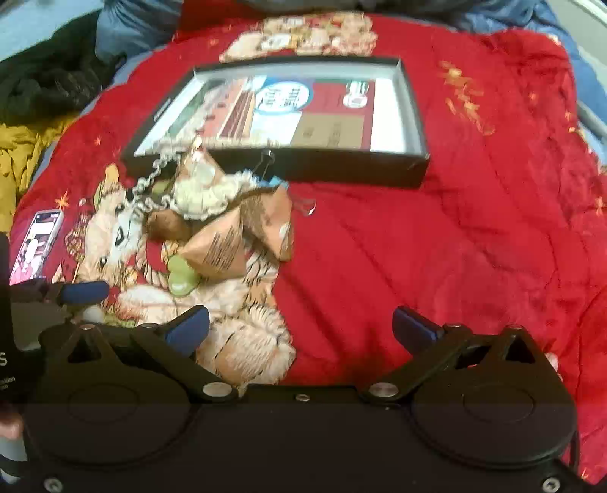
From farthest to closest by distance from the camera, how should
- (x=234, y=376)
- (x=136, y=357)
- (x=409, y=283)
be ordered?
(x=409, y=283) > (x=234, y=376) > (x=136, y=357)

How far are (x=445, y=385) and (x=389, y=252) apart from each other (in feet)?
0.559

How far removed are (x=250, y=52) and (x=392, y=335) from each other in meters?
0.513

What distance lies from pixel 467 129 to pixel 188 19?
26.21 inches

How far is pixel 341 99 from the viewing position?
0.320 meters

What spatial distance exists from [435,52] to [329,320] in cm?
50.5

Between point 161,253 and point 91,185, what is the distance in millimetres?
188

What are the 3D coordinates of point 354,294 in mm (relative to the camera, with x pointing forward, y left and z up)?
(203, -38, -41)

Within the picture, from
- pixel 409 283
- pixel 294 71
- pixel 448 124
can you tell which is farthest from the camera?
pixel 294 71

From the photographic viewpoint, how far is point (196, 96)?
1.197ft

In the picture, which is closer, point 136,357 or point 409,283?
point 136,357

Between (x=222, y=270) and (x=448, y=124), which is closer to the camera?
(x=222, y=270)

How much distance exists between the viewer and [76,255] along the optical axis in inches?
9.50

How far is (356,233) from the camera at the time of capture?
0.230 meters

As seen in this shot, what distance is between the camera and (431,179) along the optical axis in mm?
241

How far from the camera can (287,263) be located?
218mm

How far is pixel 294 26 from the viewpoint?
1.621 ft

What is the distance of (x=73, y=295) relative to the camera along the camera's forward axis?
6.83 inches

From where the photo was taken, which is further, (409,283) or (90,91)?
(90,91)

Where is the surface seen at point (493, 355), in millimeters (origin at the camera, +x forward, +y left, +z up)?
(61, -54, -33)

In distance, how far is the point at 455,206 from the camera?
226mm

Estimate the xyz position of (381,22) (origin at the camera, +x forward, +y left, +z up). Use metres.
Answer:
(0.485, -0.180, 0.494)

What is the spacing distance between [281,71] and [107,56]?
1.973 feet
